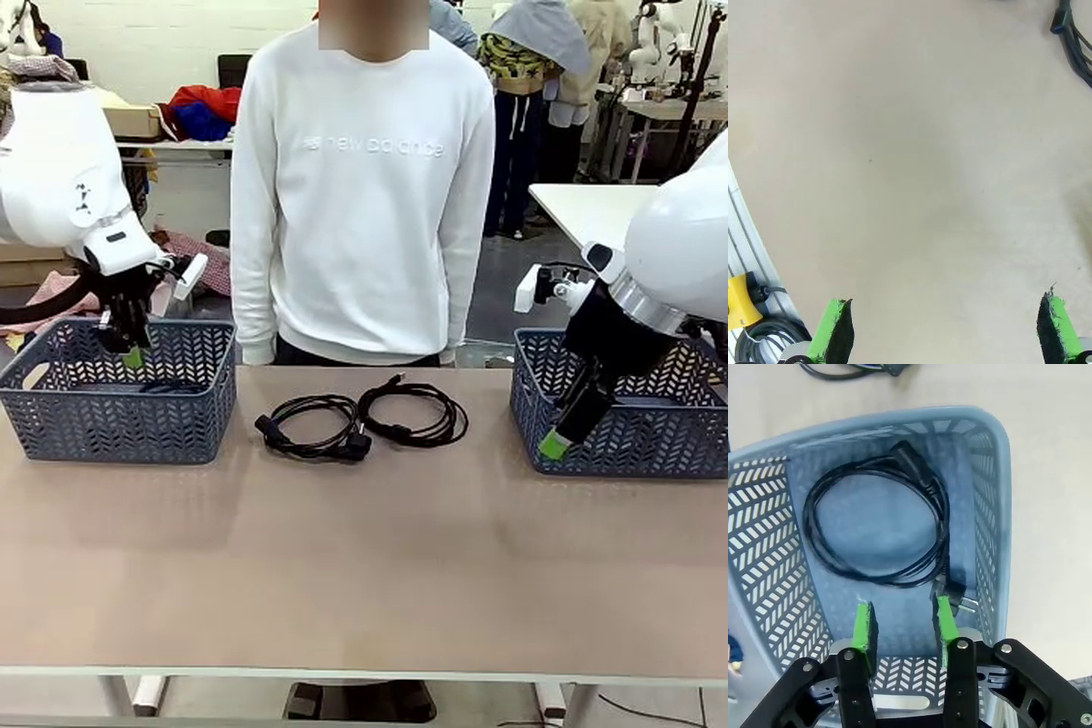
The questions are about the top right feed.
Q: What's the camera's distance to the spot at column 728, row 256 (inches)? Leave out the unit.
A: 19.8
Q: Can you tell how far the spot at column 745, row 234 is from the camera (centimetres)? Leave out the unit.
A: 49.9
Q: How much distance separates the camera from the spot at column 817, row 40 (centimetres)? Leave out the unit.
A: 34.1
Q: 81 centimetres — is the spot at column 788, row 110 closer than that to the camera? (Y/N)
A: Y
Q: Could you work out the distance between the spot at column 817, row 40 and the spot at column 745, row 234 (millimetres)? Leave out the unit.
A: 317
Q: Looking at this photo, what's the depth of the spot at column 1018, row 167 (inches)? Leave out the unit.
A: 12.3
